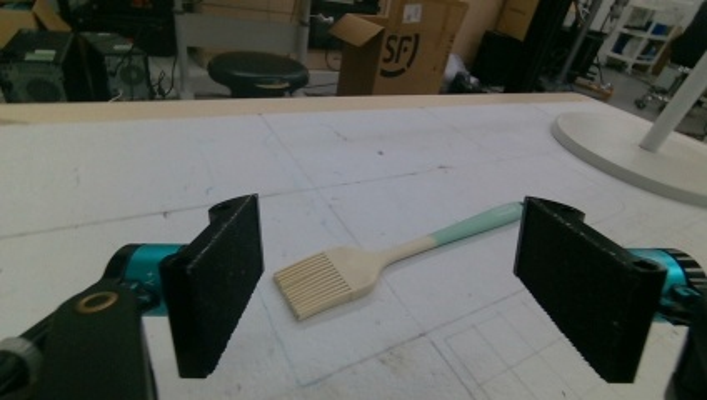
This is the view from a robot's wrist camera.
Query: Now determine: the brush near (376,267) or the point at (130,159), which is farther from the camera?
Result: The point at (130,159)
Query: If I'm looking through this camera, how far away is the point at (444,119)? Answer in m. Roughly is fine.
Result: About 0.42 metres
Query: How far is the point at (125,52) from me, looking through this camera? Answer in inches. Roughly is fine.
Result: About 52 inches
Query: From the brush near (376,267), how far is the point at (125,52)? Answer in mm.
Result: About 1531 millimetres
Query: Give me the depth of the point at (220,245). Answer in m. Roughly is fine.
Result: About 0.08 metres
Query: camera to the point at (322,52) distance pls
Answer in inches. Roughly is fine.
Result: About 104 inches
